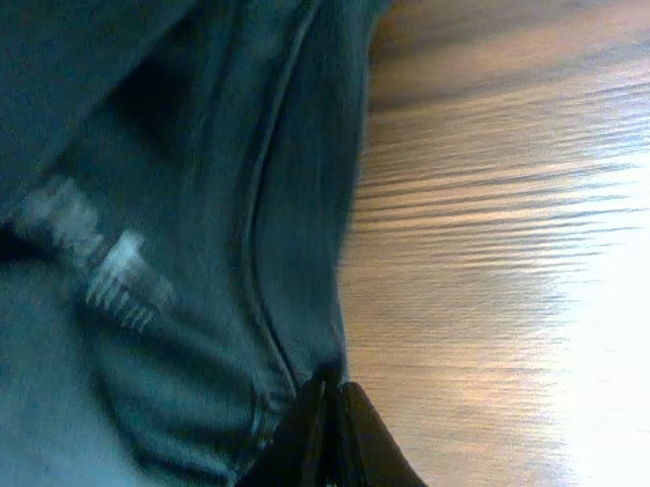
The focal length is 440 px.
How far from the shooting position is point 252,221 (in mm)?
109

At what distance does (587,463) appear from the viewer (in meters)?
0.120

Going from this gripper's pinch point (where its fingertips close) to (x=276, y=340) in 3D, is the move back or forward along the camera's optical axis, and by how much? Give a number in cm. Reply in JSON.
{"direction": "forward", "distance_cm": 2.6}

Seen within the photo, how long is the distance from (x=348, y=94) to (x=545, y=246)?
0.176ft

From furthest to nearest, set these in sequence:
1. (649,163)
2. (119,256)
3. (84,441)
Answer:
(84,441)
(119,256)
(649,163)

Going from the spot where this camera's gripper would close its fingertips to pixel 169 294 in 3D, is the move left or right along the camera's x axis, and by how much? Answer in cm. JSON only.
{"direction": "left", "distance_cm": 4.5}

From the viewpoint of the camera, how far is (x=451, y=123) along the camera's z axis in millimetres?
89

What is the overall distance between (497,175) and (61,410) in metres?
0.163

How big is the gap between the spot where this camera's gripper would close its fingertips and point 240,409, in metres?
0.052

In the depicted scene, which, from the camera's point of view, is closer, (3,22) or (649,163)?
(649,163)

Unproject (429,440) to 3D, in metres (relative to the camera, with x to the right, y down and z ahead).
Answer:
(0.032, 0.061, 0.135)

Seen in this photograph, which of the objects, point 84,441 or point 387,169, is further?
point 84,441

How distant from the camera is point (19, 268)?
134mm

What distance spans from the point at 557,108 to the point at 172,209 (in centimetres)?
9.0

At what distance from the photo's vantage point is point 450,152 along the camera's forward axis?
0.300ft

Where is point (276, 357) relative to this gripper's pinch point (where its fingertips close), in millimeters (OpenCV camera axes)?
(-14, -3, 28)

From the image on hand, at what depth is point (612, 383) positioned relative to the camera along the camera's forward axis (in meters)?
0.105

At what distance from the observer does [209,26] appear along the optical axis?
9.0 cm

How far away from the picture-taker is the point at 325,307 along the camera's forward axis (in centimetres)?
11.5

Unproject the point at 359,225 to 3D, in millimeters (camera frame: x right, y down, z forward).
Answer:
(8, -4, 106)

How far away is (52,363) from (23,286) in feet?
0.093

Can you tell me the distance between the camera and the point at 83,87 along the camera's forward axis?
0.104m

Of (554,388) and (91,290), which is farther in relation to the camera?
(91,290)

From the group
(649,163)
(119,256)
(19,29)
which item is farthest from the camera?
(119,256)

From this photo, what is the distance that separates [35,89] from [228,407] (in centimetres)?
10.2

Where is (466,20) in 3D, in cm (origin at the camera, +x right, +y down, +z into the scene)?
(2.6, -4.1, 7.9)

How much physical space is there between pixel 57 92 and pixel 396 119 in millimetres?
82
